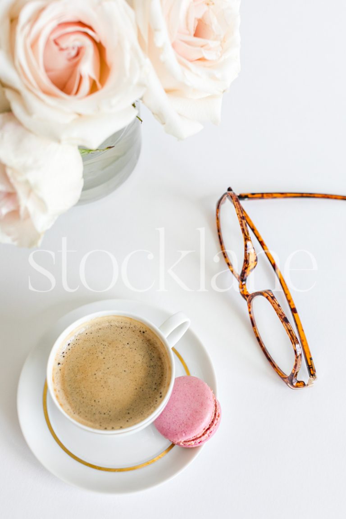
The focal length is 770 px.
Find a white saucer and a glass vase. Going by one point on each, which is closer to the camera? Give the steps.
White saucer: pixel (98, 449), depth ≈ 52.4 cm
Glass vase: pixel (111, 163), depth ≈ 57.7 cm
Depths: 52.4 < 57.7
Closer: white saucer
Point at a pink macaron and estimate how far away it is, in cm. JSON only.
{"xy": [189, 413], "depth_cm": 51.7}
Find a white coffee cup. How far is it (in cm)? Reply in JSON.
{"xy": [165, 337], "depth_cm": 51.4}
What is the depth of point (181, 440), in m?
0.512
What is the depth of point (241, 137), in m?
0.646
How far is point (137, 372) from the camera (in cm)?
51.8
